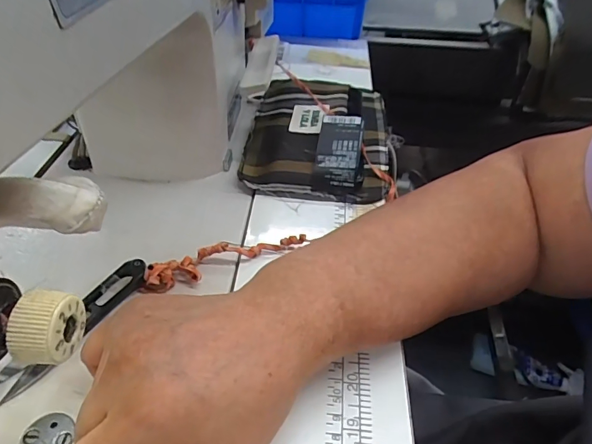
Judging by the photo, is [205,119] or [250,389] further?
[205,119]

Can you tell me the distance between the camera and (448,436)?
1.184 ft

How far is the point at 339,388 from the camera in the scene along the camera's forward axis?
0.240 metres

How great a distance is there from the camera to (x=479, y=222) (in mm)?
277

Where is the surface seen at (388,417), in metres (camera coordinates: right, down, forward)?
(0.048, 0.101, 0.231)

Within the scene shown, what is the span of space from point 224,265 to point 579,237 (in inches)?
8.78

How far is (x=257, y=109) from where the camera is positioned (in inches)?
17.77

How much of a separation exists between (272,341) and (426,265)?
0.333 feet

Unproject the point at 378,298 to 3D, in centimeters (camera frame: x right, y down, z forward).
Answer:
(4.3, 4.0, 23.3)

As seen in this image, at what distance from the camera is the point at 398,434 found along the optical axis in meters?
0.224

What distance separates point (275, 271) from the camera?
0.776 feet

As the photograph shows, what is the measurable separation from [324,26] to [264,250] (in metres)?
0.501

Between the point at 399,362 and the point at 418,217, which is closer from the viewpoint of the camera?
the point at 399,362

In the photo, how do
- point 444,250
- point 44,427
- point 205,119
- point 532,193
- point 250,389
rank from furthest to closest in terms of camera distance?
point 205,119 > point 532,193 > point 444,250 > point 44,427 > point 250,389

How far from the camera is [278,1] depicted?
0.620m

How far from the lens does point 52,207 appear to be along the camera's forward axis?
13.9 cm

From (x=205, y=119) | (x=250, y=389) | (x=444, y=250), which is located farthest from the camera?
(x=205, y=119)

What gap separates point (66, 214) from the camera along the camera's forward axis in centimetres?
14.0

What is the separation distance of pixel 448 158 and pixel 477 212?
113.5cm

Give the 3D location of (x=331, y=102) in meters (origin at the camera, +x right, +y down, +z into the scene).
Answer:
(0.035, -0.118, 0.438)

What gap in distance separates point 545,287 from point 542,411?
135 mm

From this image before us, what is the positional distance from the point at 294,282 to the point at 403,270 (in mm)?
63

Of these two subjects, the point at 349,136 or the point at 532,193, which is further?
the point at 349,136
